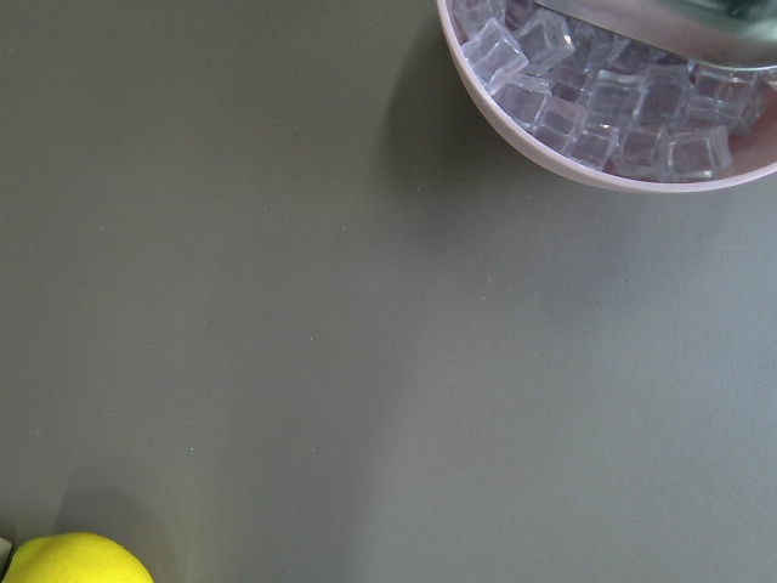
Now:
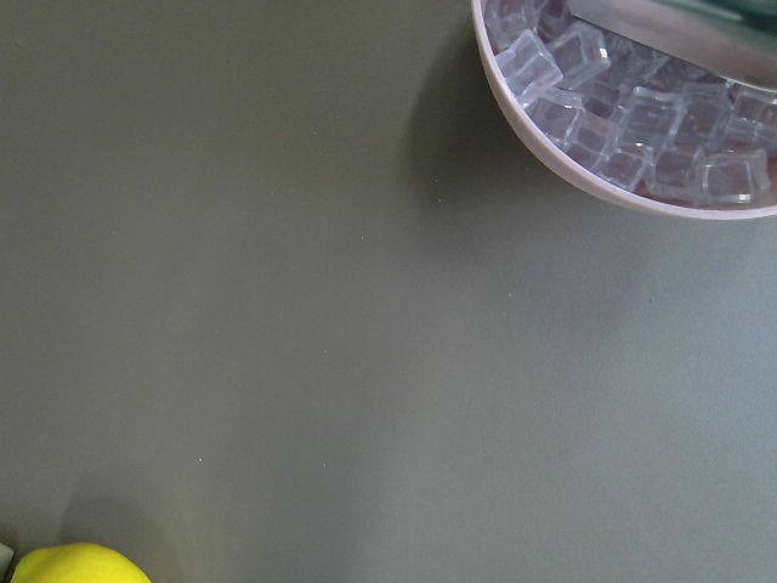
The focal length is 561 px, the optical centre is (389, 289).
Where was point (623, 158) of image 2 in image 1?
[591, 139]
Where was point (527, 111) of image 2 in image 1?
[495, 97]
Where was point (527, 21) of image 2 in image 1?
[493, 10]
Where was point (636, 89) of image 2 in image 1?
[600, 72]
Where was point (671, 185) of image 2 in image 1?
[638, 164]
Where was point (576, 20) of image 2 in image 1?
[539, 7]
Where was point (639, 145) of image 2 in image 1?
[605, 126]
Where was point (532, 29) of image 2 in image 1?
[498, 18]
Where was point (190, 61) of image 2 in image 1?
[172, 62]
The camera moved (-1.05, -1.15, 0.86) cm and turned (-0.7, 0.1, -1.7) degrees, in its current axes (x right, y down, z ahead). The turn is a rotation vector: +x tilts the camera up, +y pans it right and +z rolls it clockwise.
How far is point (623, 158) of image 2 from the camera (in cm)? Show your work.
In image 1: (591, 139)
Lens distortion: small
With the camera's turn undone = (591, 139) rotated by (0.7, -0.1, 1.7) degrees = (595, 138)
Disparity in x = 595 − 623 = -28 px
Pixels from centre = 595 − 389 = 206 px
Depth = (focal length × move right − pixels from centre × move ahead) / disparity = (561 × (-1.05) − 206 × 0.86) / (-28) = (-589.05 − 177.16) / (-28) = -766.21 / (-28) = 27.4 cm
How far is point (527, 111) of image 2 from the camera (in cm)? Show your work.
In image 1: (495, 97)
Lens distortion: small
With the camera's turn undone = (495, 97) rotated by (0.7, -0.1, 1.7) degrees = (500, 93)
Disparity in x = 500 − 527 = -27 px
Pixels from centre = 500 − 389 = 111 px
Depth = (focal length × move right − pixels from centre × move ahead) / disparity = (561 × (-1.05) − 111 × 0.86) / (-27) = (-589.05 − 95.46) / (-27) = -684.51 / (-27) = 25.4 cm
